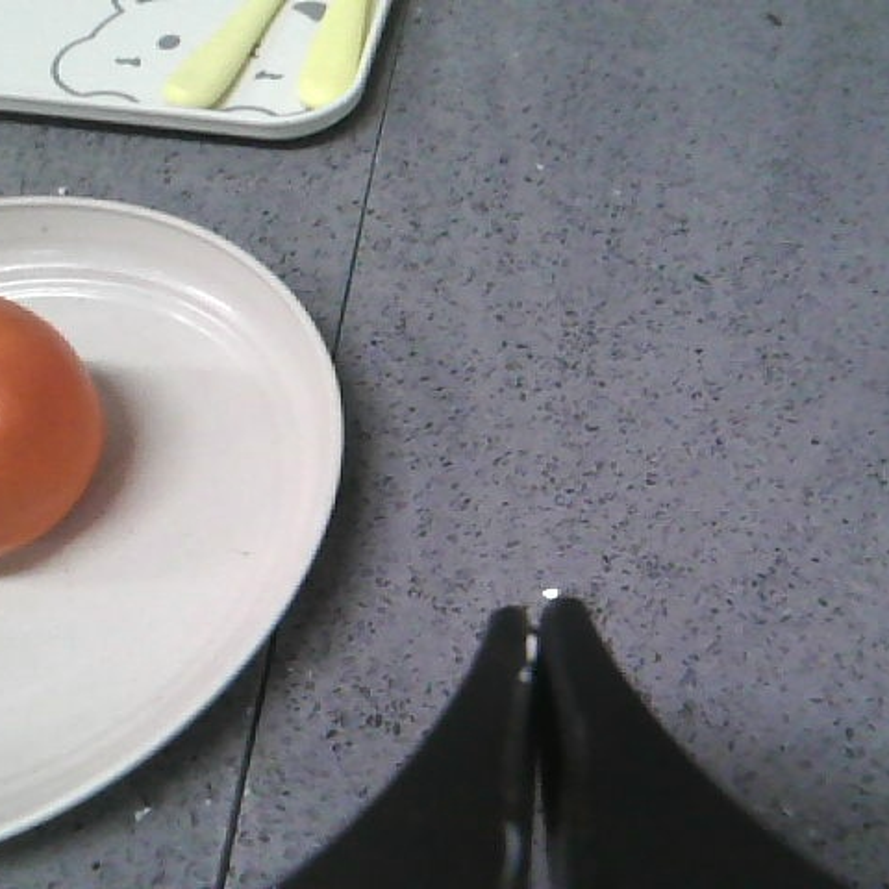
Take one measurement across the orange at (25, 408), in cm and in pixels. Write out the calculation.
Physical size: about 6.1 cm
Edge pixels: (25, 308), (25, 543)
Size in the image = 543 - 308 = 235 px
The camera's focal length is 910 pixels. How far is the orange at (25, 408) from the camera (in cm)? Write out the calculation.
Depth = focal length * physical size / size in the image = 910 * 6.1 / 235 = 23.6 cm
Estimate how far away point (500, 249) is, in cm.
32.9
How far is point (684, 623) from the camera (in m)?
0.25
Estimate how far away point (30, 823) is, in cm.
19.0
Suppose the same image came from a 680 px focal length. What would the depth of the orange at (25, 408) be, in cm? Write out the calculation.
Depth = focal length * physical size / size in the image = 680 * 6.1 / 235 = 17.7 cm
